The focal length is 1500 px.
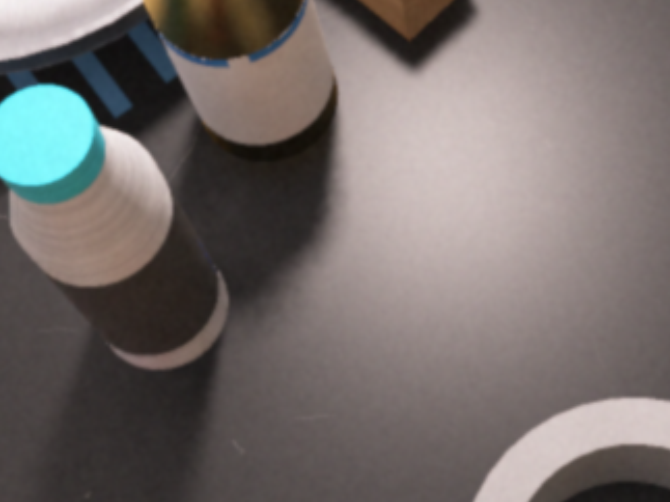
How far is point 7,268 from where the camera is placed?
553mm

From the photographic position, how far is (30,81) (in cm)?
58.3

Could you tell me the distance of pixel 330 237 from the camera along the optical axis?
0.540m

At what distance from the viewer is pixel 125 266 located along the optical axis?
449 millimetres

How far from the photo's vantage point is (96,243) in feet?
1.431

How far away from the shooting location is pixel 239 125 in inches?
20.80

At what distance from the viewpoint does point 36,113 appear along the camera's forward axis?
0.416 m

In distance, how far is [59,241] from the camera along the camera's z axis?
0.435m

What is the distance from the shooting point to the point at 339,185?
0.547 meters
